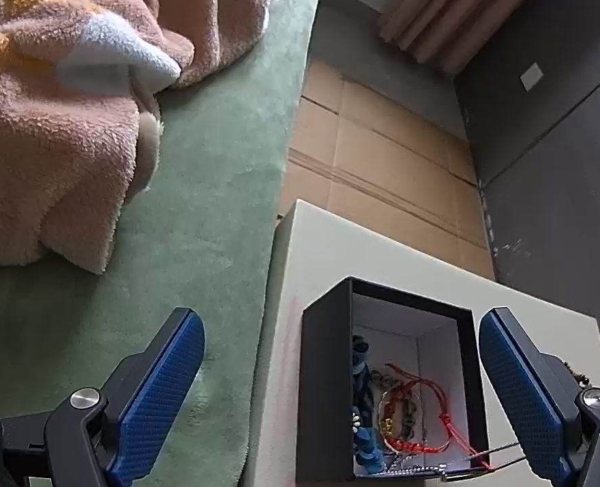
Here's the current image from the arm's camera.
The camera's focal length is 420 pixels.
* **farther from camera (the spot at pixel [324, 424] vs the spot at pixel [402, 161]):** the spot at pixel [402, 161]
* **the spot at pixel [349, 159] distance from the spot at pixel [168, 196]:** 88.3 centimeters
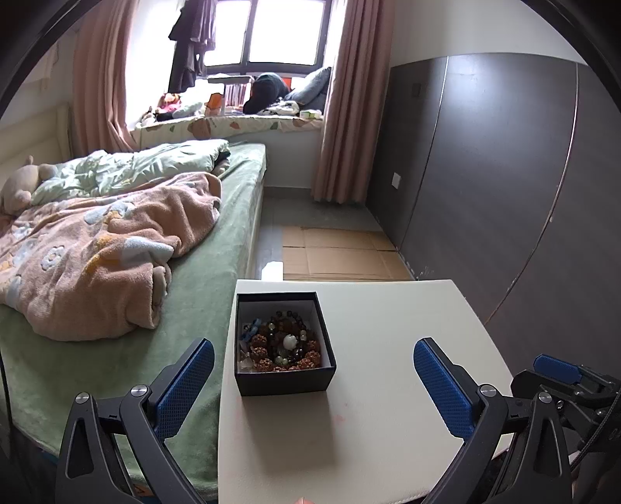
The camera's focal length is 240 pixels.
* **the spot at pixel [137, 130] distance from the spot at pixel [364, 189]:** 188.7 centimeters
